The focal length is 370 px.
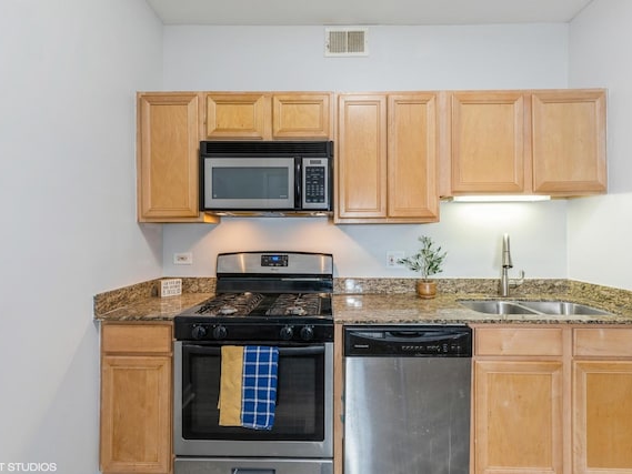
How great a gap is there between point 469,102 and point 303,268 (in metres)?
1.49

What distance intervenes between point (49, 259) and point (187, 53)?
176cm

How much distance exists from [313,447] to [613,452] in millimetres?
1483

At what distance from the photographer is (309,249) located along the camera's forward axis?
264 cm

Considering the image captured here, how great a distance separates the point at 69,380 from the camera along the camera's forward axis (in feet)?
5.60

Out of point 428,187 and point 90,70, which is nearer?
point 90,70

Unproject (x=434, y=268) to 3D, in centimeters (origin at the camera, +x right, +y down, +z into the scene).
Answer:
(81, 21, 251)

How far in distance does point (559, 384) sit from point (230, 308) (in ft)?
5.75

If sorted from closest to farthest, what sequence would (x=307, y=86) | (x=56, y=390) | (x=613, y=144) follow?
(x=56, y=390) < (x=613, y=144) < (x=307, y=86)

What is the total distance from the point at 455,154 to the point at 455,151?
0.02 m

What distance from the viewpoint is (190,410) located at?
1908 millimetres

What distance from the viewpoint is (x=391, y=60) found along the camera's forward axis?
2.60 meters

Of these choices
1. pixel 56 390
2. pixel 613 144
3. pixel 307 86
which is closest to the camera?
pixel 56 390

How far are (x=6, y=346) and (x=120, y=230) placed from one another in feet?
2.87

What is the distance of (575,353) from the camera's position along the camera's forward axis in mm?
1836

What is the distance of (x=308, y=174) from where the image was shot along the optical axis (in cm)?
220

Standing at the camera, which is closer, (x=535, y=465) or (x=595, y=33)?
(x=535, y=465)

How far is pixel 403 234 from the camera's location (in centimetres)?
261

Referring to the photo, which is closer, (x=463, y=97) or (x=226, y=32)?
(x=463, y=97)

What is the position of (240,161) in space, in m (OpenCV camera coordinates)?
(-0.45, -0.45, 2.24)

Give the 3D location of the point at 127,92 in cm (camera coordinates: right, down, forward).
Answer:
(-110, -84, 219)

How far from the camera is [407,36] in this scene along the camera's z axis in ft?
8.54

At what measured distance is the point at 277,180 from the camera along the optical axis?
2228 mm
